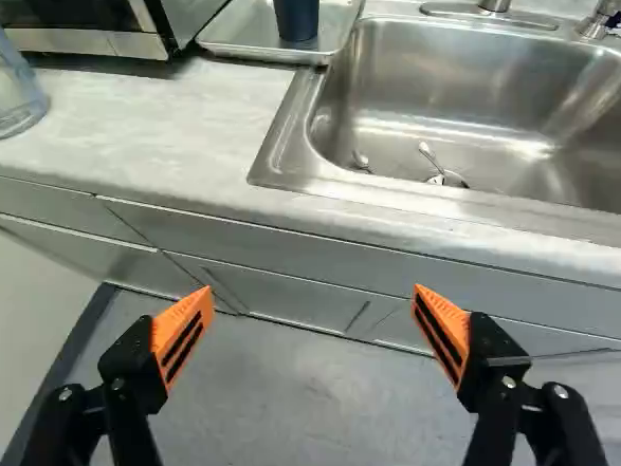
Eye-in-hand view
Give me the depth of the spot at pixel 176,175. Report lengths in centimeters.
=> 30.0
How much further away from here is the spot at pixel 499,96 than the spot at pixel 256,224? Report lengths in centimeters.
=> 19.7
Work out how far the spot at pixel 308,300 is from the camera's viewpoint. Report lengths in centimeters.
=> 57.7
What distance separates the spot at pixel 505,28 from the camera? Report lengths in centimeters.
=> 43.0
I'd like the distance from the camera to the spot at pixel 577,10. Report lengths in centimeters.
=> 45.3
